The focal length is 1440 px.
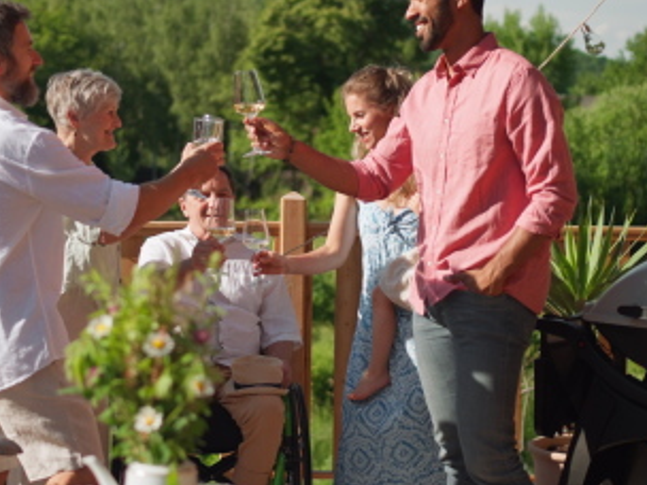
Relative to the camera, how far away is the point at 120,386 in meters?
1.78

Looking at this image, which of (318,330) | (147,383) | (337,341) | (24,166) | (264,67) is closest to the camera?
(147,383)

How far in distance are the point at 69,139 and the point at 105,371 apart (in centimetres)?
227

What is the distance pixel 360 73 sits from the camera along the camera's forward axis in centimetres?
418

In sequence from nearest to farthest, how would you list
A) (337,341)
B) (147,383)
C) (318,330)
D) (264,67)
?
1. (147,383)
2. (337,341)
3. (318,330)
4. (264,67)

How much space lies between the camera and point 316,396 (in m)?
29.7

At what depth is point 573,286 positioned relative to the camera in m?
4.88

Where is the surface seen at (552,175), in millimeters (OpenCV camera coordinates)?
(504, -148, 3220)

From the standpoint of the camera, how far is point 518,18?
7638 cm

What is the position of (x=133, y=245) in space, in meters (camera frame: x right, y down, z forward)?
(-0.65, 0.01, 4.91)

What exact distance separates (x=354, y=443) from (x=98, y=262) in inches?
37.1

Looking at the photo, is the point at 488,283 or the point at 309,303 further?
the point at 309,303

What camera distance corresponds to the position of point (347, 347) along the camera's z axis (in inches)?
202

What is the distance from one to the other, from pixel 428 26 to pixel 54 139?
0.95 m

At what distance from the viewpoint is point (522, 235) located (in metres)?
3.24

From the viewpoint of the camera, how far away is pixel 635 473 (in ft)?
12.6

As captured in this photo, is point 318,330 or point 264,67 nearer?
point 318,330

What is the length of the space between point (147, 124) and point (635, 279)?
73.3 m

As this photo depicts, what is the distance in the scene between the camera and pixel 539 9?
254 feet

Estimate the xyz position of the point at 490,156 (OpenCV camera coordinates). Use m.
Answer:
(0.38, -0.20, 3.32)

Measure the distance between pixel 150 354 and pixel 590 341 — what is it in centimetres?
215

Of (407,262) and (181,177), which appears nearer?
(181,177)

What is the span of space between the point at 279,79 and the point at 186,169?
2207 inches
